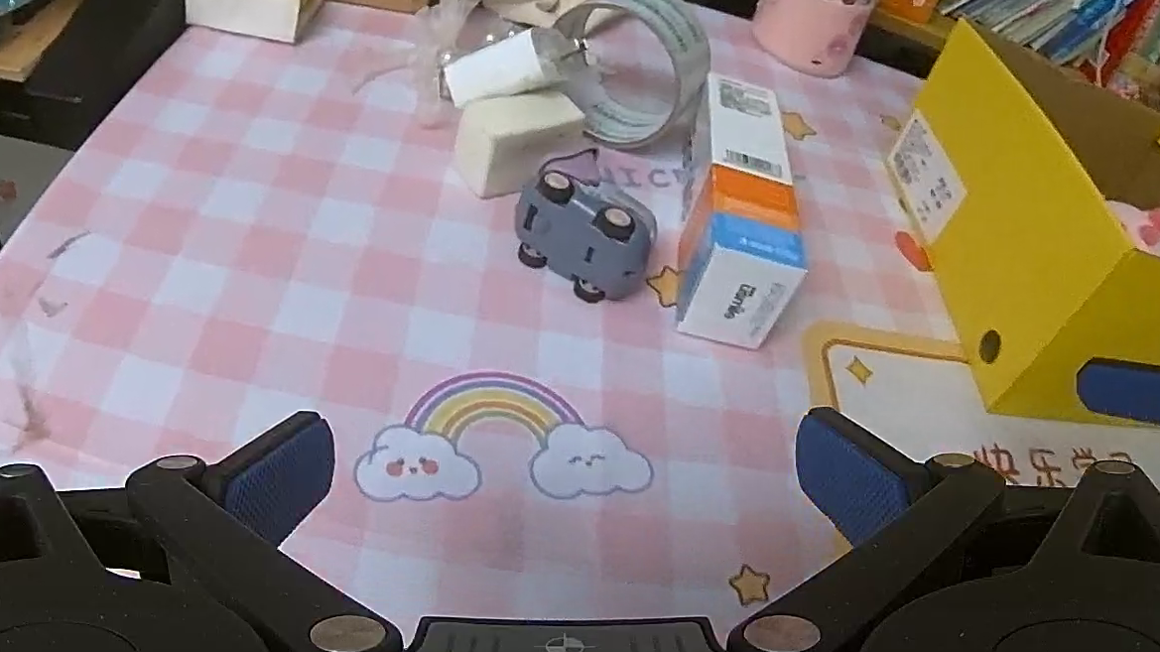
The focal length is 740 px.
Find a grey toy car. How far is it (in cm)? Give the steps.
Pixel: (586, 234)
Edges: (520, 195), (646, 272)
Size in pixels = √((646 − 520)² + (272 − 195)²) = 148 px
Actual size ≈ 6.2 cm
Distance = focal length × actual size ÷ size in pixels = 740 × 6.2 ÷ 148 = 31.0 cm
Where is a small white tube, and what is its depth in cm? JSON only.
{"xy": [495, 69], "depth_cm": 34.7}
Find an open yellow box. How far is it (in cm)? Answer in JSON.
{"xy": [1032, 248], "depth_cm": 31.8}
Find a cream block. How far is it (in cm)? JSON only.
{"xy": [517, 140], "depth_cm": 33.6}
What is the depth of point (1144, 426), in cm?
34.8
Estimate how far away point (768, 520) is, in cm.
26.1
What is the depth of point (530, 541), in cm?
23.5
